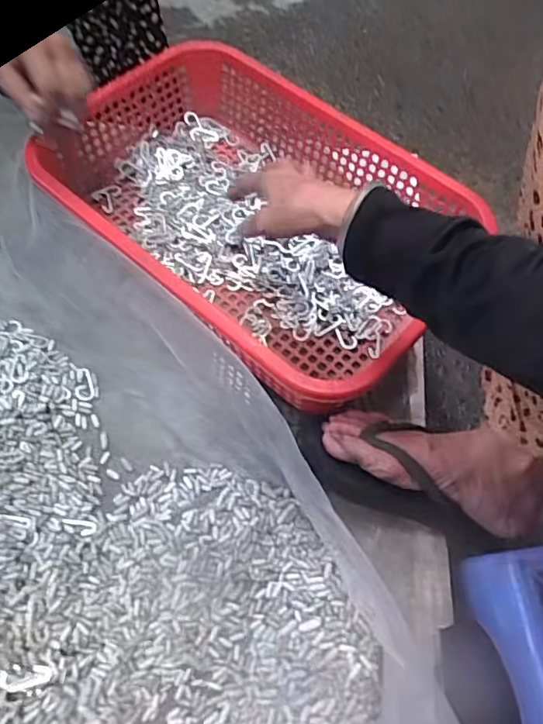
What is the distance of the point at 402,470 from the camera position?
0.490m

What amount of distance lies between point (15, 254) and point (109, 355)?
0.562 feet

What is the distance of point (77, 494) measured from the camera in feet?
1.731

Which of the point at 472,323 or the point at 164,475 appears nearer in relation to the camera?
the point at 472,323

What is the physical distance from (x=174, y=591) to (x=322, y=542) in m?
0.134

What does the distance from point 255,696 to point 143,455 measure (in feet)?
0.764

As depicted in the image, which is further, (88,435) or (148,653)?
(88,435)

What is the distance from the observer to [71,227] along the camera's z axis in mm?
567

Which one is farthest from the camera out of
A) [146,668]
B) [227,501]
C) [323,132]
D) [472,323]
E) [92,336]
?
[323,132]

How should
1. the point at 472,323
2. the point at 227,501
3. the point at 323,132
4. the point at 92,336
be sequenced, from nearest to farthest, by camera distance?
1. the point at 472,323
2. the point at 227,501
3. the point at 92,336
4. the point at 323,132

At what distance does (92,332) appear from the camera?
1.951 feet

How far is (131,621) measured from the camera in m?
0.475

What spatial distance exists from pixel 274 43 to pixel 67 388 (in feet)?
2.987

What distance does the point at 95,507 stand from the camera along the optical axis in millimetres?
526

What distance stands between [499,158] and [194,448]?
79.0cm

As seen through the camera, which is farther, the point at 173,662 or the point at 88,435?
the point at 88,435

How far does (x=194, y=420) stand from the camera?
1.855 ft

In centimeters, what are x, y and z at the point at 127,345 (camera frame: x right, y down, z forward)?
(-15.0, -1.7, 59.2)

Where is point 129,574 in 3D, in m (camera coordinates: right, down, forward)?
(-0.123, 0.184, 0.489)

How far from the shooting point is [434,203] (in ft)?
2.051

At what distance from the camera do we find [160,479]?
541 millimetres

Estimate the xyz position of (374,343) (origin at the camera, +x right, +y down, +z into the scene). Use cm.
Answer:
(11.4, -2.1, 62.7)

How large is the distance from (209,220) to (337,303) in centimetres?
18.6
